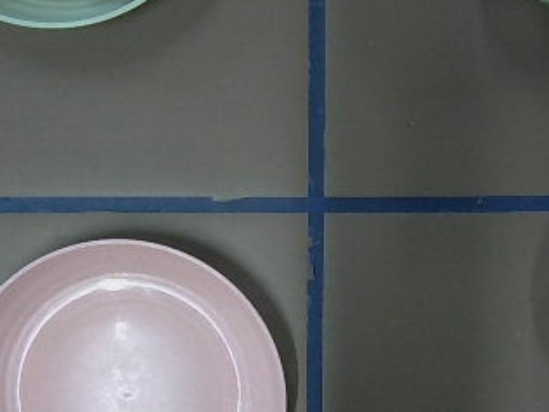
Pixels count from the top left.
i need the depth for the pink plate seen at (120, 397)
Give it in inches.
20.4 in.
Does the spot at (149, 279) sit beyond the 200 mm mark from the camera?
Yes.
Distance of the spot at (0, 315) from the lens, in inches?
20.0 in.
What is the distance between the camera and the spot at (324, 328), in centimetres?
51.4 cm.
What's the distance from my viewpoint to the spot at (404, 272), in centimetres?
50.9 cm.
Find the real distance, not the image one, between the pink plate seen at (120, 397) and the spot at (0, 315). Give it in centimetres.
9.0 cm.
